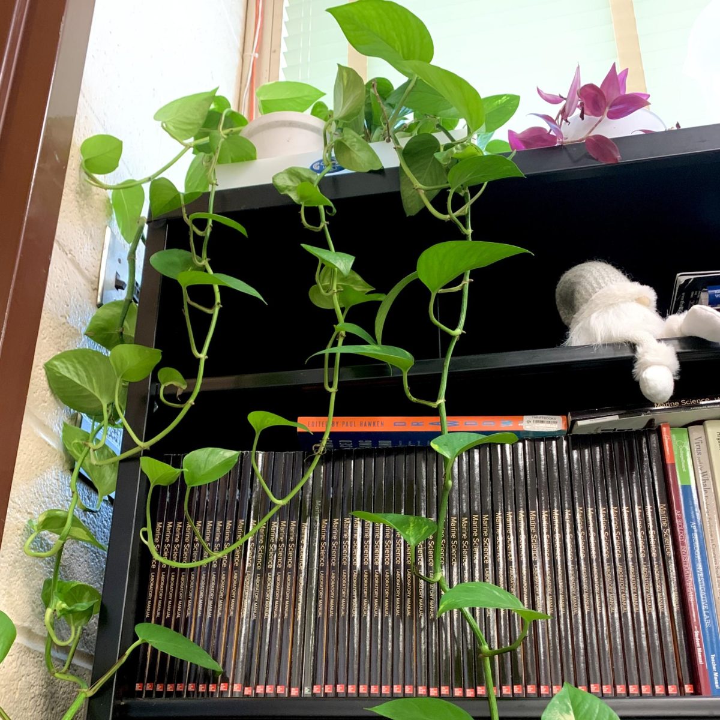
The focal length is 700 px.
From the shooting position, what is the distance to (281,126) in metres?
0.92

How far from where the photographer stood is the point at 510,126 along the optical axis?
1.33m

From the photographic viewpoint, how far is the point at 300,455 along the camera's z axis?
2.55ft

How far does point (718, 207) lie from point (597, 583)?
463 millimetres

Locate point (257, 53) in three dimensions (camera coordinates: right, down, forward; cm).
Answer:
(-23, -69, 159)

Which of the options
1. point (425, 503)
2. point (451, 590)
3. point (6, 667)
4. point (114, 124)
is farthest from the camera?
point (114, 124)

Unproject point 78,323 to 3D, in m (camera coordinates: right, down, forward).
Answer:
(-0.33, -0.04, 0.82)

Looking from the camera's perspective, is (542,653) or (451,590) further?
(542,653)

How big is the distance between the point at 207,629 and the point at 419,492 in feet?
0.84

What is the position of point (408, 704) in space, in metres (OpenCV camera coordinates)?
(0.04, 0.26, 0.52)

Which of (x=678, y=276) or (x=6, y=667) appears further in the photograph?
(x=678, y=276)

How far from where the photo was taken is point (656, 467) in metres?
0.72

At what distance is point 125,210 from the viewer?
0.89m

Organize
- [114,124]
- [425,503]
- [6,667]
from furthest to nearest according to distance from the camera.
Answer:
1. [114,124]
2. [425,503]
3. [6,667]

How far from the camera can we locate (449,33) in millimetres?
1509

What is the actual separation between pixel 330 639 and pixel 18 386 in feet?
1.27

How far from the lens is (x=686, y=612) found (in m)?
0.65

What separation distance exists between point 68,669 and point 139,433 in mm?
259

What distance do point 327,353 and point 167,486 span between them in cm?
24

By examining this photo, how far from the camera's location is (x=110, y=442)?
90 centimetres

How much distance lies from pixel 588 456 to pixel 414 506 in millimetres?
191

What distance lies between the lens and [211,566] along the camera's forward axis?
0.74m

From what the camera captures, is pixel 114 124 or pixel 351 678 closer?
pixel 351 678
